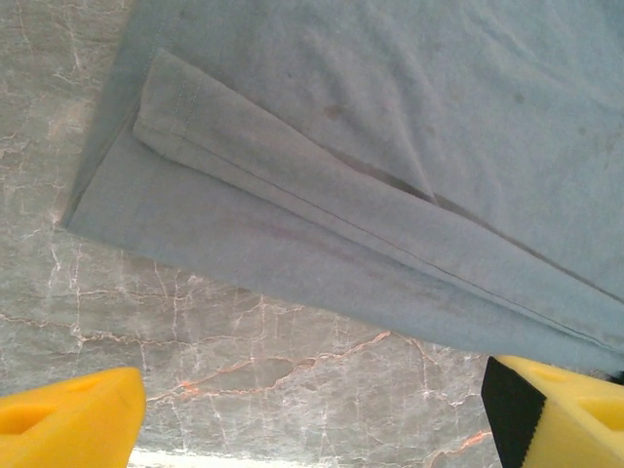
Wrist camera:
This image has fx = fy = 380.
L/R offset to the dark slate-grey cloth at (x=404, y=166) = 6 centimeters right
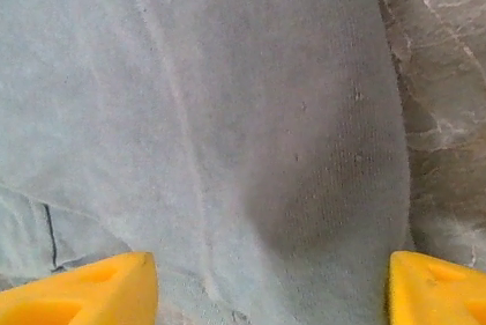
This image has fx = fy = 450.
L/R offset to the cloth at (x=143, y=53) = 3 centimeters left
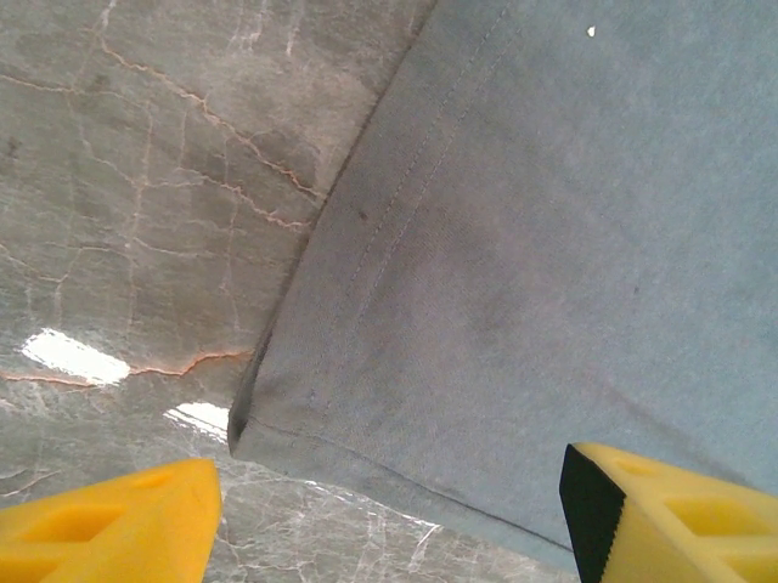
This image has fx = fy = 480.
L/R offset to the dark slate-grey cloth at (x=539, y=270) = 4 centimeters right
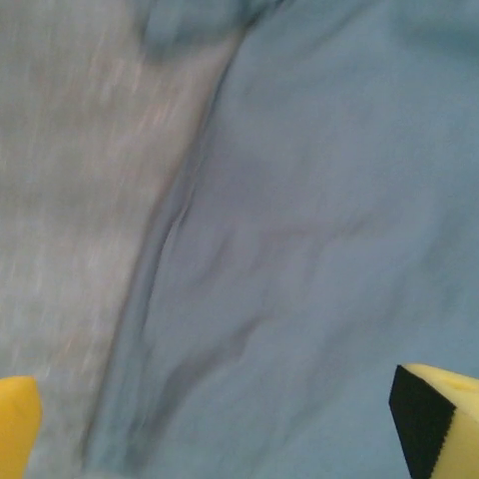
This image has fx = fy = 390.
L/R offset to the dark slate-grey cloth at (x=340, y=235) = 10 centimeters right
